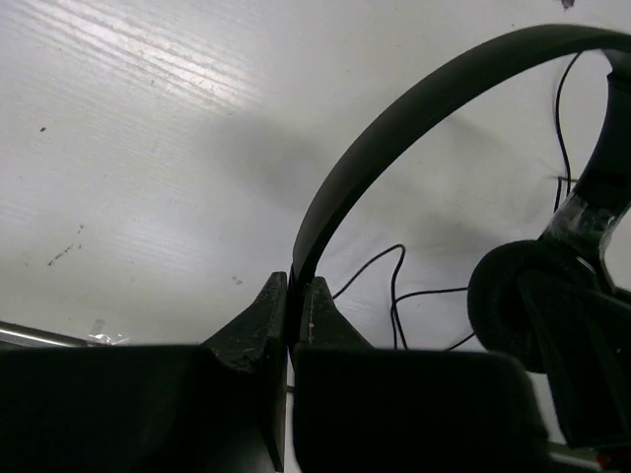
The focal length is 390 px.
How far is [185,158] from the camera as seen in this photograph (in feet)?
0.90

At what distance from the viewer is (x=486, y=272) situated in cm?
21.3

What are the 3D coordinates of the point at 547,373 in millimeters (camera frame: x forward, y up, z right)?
(179, -62, 108)

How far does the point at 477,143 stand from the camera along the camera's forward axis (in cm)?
31.8

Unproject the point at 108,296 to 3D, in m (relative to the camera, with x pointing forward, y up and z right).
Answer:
(0.292, -0.043, -0.157)

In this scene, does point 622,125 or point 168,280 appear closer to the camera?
point 622,125

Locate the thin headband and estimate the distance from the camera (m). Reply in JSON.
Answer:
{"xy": [394, 128], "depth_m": 0.111}

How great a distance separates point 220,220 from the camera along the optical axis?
293 millimetres

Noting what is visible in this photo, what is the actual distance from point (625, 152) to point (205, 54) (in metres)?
0.24

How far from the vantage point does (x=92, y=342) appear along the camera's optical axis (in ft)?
0.98

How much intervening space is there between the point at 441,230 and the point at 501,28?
16.3cm

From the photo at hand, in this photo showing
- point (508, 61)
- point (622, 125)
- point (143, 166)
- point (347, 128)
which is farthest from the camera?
point (347, 128)

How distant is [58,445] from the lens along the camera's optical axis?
29 millimetres

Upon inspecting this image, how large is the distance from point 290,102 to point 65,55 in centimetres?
14.6

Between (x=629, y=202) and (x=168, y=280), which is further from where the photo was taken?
(x=168, y=280)

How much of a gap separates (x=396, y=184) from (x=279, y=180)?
0.10m

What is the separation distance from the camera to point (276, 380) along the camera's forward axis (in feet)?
0.30

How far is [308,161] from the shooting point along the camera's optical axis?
0.963 ft
